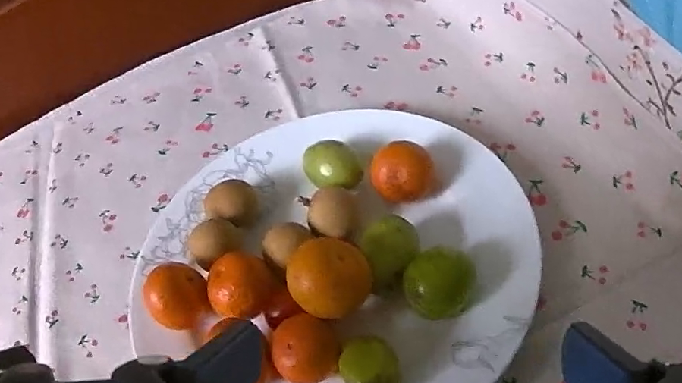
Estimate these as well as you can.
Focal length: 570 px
A grasp on the orange at (328, 274) requires a jaw opening of about 3.5 cm.
The range from the camera to the orange at (328, 274) is 22.2 cm.
The kiwi at (235, 202) lies at roughly 28.1 cm from the camera.
